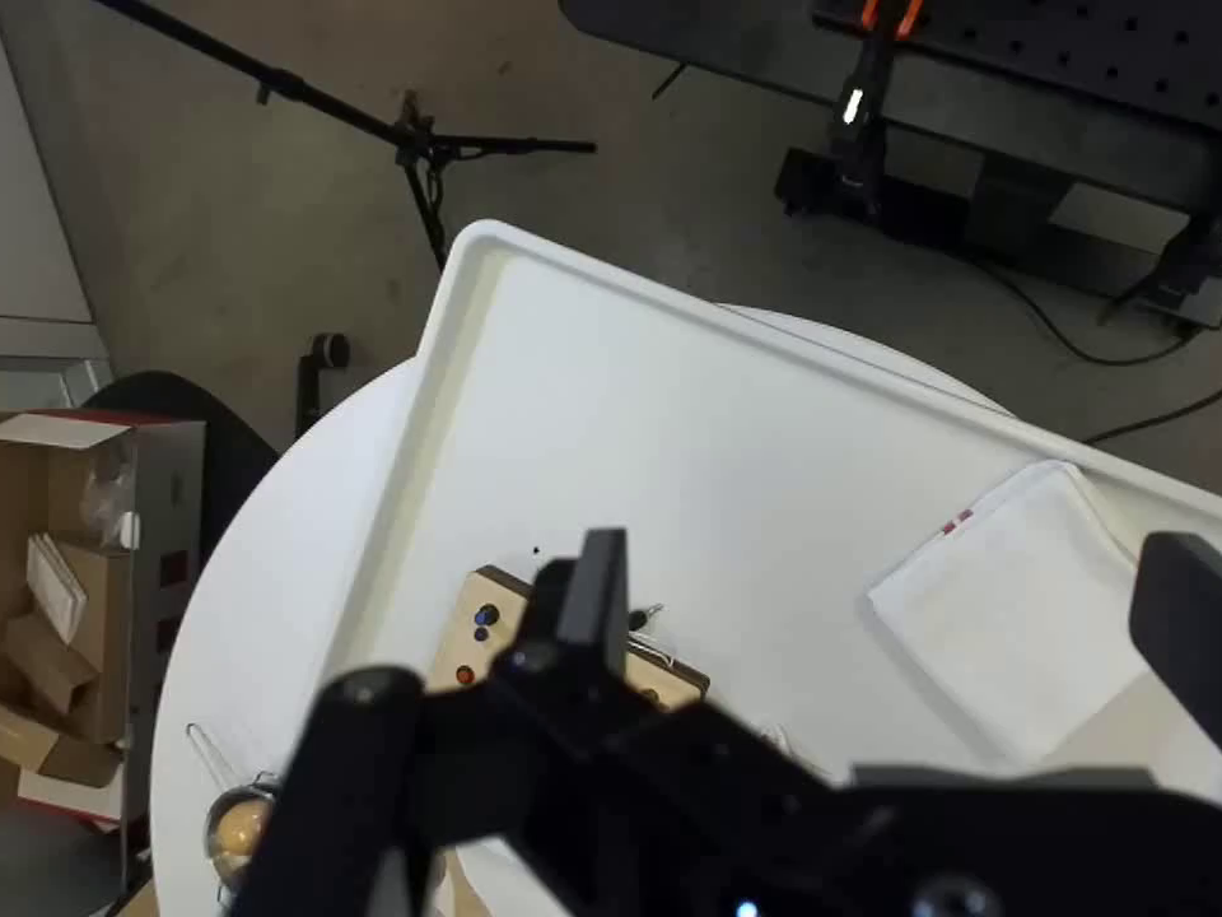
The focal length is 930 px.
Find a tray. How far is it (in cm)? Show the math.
Location: (618, 405)
Opposite edges: (805, 756), (923, 385)
Apparent size = √((923 - 805)² + (756 - 385)²) = 389 px
Physical size ≈ 27.9 cm
Depth = focal length · physical size / apparent size = 930 · 27.9 / 389 = 66.7 cm
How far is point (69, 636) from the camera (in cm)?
104.3
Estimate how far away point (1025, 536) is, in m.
0.597
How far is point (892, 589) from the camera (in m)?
0.629
